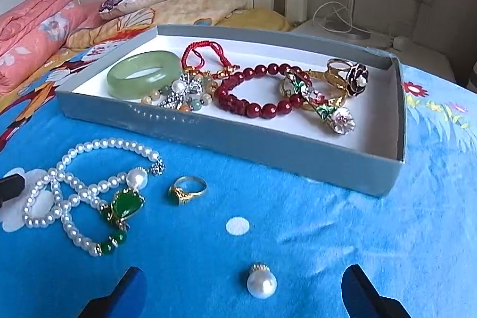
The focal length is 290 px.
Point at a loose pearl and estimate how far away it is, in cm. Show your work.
Pixel: (261, 283)
Edge pixels: (246, 278), (277, 284)
Apparent span = sqrt((277 - 246)**2 + (284 - 278)**2) = 32 px
Physical span ~ 1.4 cm
Distance from the camera = focal length * physical span / apparent span = 290 * 1.4 / 32 = 12.7 cm
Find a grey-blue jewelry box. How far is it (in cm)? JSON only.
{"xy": [243, 142], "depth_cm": 17.6}
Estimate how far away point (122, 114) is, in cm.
20.1
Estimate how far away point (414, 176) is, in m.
0.18
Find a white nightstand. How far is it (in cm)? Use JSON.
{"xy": [394, 45], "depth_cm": 68.9}
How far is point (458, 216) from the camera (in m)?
0.16
